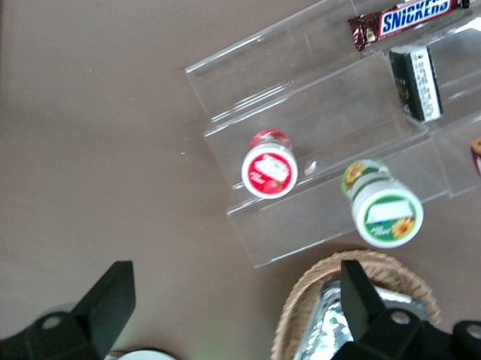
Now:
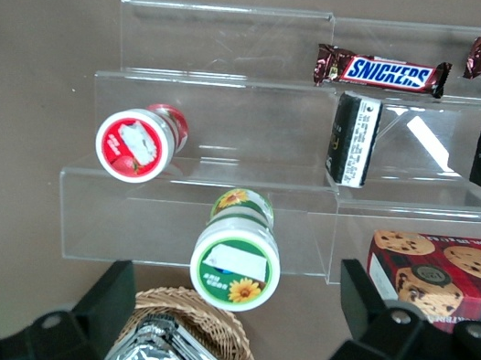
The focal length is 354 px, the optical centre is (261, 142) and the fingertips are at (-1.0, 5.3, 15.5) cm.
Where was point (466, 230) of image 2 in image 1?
out of view
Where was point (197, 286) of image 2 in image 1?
[370, 239]
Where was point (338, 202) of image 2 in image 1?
[431, 135]
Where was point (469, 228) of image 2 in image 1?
out of view
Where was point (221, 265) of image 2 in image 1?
[379, 218]
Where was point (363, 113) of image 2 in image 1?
[416, 62]
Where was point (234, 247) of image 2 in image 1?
[381, 203]
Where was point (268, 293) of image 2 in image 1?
[419, 221]
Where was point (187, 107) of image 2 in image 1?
[278, 123]
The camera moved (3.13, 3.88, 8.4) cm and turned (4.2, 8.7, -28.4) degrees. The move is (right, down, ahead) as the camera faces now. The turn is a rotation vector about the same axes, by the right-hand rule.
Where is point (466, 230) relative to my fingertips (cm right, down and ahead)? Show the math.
Same point in image 1: out of view, so can't triangulate
Estimated depth: about 29.3 cm
Right of the camera: about 17.2 cm
Down from the camera: about 7.4 cm
Offset = (right, down, depth) - fingertips = (17.2, 7.4, 29.3) - (-1.0, 5.3, 15.5) = (18.2, 2.1, 13.8) cm
Between the fingers? no
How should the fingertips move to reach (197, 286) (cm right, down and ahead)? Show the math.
Same point in image 1: (370, 239)
Lens distortion: small
Without the rotation = (370, 239) rotated by (-4.2, -8.7, 28.4) degrees = (253, 292)
Disparity in x = 253 - 197 = 56 px
Pixels from centre = 253 - 261 = -8 px
Depth = (focal length * move right - pixels from centre * move ahead) / disparity = (354 * 3.13 - (-8) * 8.4) / 56 = (1108.02 - (-67.2)) / 56 = 1175.22 / 56 = 21.0 cm
Right of the camera = (x - centre x) * depth / focal length = (197 - 261) * 21.0 / 354 = -3.8 cm
Down from the camera = (y - centre y) * depth / focal length = (286 - 142) * 21.0 / 354 = 8.5 cm
Offset = (right, down, depth) - fingertips = (-3.8, 8.5, 21.0) - (-1.0, 5.3, 15.5) = (-2.8, 3.2, 5.5) cm
Between the fingers? no
